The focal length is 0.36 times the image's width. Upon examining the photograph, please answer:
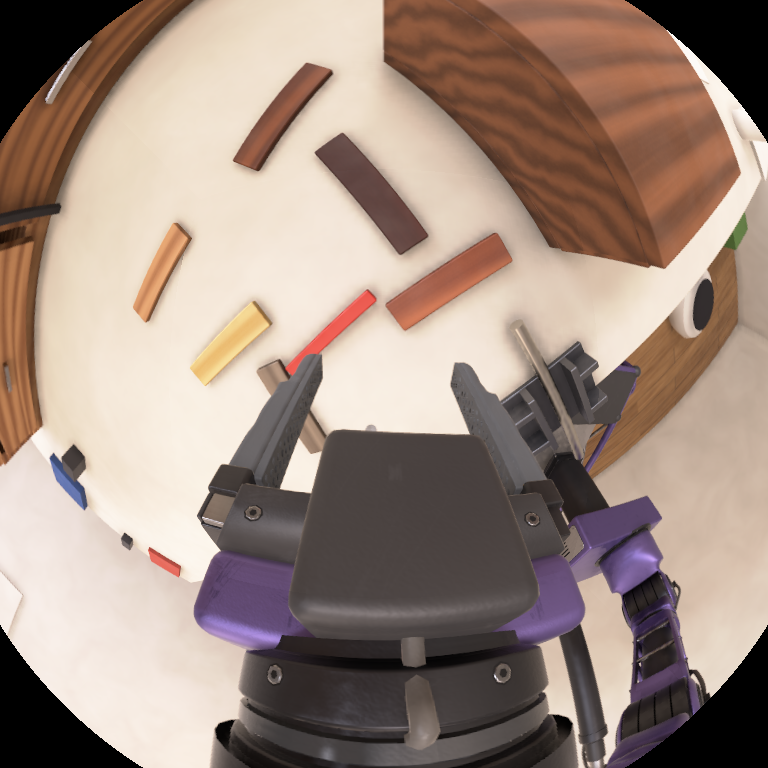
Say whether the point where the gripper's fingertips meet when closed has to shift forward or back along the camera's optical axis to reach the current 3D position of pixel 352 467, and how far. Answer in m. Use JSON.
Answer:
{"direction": "back", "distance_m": 0.127}

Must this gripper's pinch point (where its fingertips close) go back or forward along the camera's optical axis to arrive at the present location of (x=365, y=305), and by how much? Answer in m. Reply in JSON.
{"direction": "forward", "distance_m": 0.097}

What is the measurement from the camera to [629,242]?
0.12 meters

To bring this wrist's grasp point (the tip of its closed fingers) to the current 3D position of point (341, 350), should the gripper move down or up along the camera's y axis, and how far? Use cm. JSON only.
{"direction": "up", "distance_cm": 2.9}

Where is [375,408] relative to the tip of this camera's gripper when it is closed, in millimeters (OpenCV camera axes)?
(-13, 39, 170)

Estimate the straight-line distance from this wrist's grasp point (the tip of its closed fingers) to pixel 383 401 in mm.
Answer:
168

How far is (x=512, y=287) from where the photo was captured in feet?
0.87

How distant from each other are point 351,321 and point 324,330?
30 millimetres

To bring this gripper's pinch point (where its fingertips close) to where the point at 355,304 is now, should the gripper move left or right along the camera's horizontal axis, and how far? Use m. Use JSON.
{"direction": "left", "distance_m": 0.031}

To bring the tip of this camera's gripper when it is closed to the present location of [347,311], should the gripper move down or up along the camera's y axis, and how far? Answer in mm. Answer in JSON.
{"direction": "up", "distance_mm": 65}

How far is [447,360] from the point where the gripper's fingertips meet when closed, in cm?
15.6

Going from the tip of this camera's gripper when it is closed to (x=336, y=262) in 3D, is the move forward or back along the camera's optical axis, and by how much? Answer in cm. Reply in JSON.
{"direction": "forward", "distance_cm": 8.6}

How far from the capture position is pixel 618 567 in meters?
0.31

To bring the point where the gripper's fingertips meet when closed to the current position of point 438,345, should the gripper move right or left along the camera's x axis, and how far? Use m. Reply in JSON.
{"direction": "right", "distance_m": 0.058}

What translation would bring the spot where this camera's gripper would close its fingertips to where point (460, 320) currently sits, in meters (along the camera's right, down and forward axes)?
(0.081, -0.060, 0.115)

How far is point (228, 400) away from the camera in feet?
1.10

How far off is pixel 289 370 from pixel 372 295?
4.99 inches

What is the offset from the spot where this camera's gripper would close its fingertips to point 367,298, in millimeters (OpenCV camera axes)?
(-19, -76, 93)

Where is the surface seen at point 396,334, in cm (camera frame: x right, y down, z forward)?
(1.4, -5.4, 29.2)

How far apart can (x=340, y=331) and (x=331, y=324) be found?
12 mm
